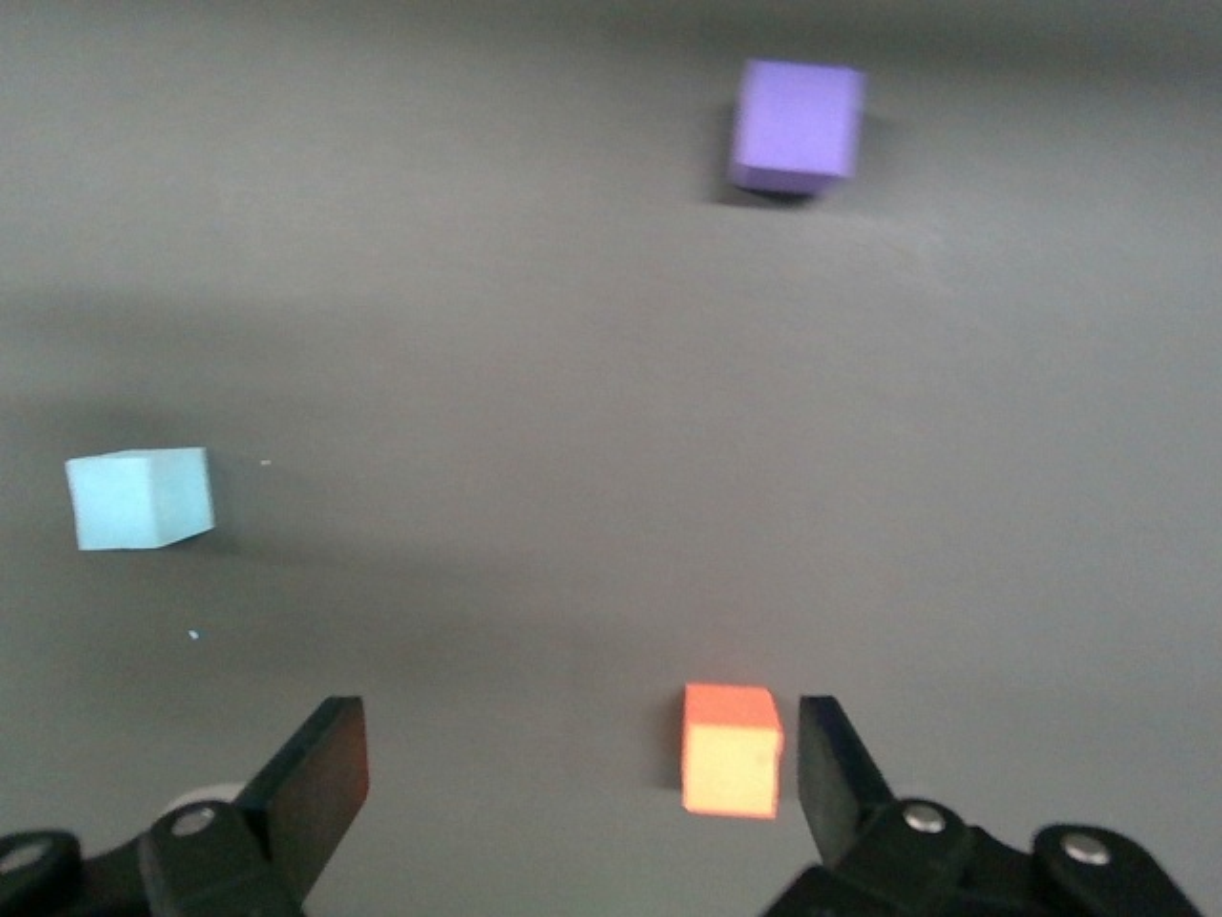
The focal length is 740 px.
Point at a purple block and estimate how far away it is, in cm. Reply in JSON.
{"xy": [799, 109], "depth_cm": 43.1}
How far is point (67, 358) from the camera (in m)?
0.542
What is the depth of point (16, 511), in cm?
56.4
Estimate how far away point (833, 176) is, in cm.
44.3
